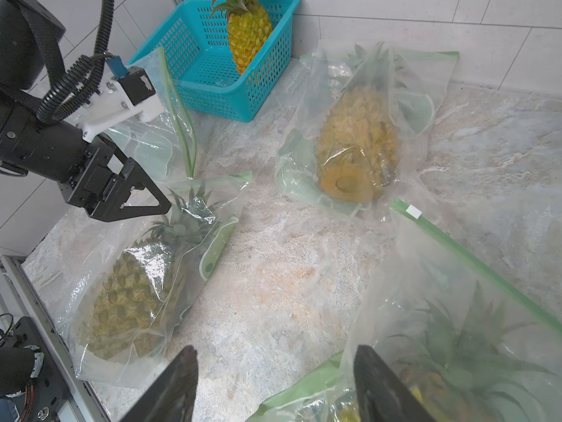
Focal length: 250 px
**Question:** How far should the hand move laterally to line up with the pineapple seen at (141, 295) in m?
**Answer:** Left by 0.174 m.

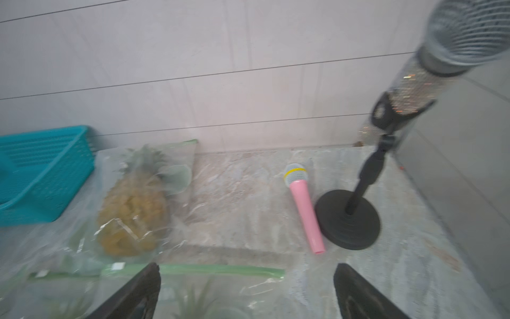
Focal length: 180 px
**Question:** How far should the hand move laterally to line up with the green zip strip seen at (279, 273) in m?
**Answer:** Right by 0.052 m.

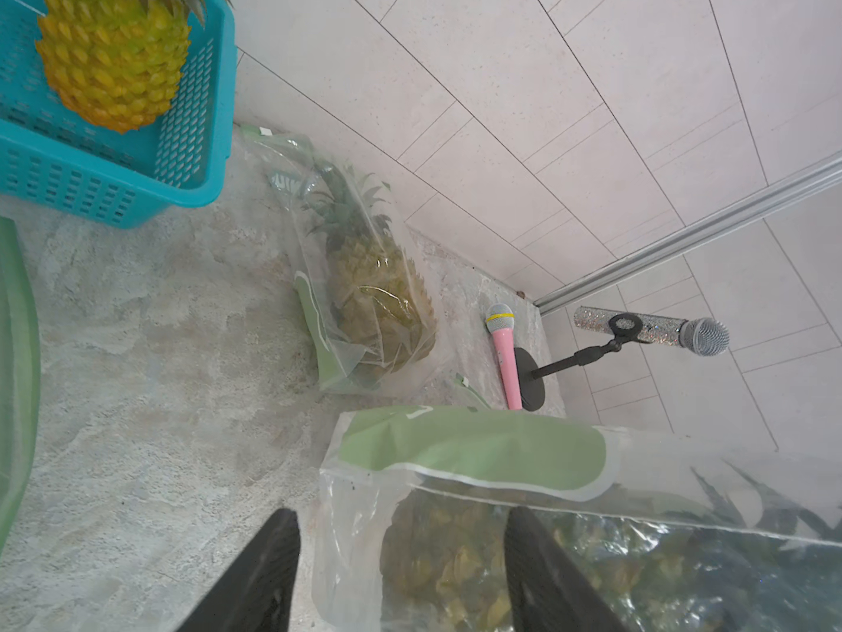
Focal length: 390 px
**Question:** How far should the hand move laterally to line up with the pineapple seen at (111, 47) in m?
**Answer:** Left by 0.222 m.

